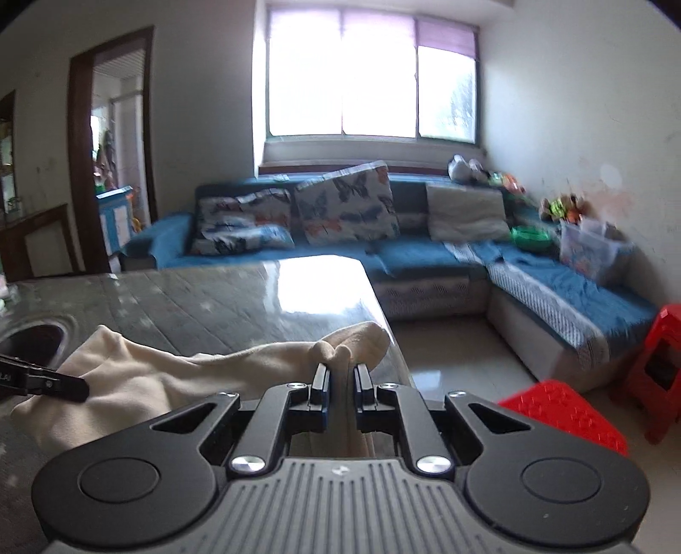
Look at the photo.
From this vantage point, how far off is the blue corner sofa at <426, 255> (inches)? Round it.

Around 65 in.

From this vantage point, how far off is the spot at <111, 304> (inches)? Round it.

Around 18 in.

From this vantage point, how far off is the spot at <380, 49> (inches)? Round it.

Around 88 in.

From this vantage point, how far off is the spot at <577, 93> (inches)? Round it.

Around 51 in.

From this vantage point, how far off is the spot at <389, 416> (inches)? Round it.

Around 4 in.

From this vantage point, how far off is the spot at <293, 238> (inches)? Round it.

Around 76 in.

